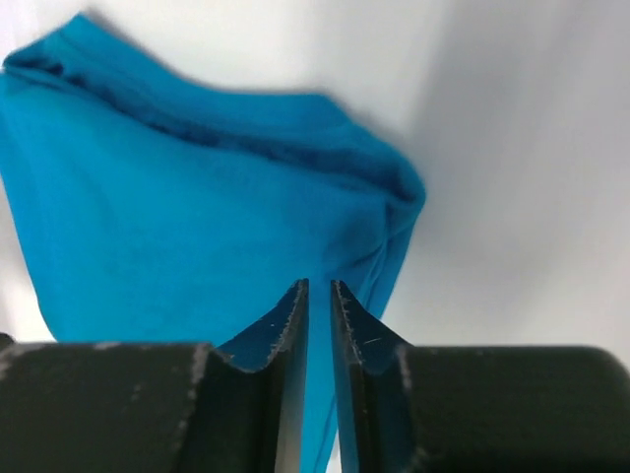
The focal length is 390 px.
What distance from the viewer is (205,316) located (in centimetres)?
20.8

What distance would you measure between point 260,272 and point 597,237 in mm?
141

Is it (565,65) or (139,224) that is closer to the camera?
(565,65)

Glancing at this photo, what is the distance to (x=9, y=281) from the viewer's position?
1.214ft

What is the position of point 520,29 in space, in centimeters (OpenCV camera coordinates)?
(7.0, -7.2, 13.0)

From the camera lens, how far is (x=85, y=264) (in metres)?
0.229

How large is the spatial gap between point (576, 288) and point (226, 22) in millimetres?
191

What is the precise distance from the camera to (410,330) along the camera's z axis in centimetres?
19.0

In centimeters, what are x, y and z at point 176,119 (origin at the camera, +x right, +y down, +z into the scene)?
(-6.9, -5.8, 18.6)

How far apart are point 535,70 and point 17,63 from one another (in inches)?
9.95

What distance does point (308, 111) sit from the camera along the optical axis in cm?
16.5

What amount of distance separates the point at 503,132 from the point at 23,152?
0.789 feet

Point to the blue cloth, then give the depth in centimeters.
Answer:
(177, 227), 19.5 centimeters

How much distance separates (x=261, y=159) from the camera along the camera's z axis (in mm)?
171

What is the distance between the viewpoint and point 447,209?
162mm

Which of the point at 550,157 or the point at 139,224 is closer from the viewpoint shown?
the point at 550,157

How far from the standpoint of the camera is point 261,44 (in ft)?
0.565
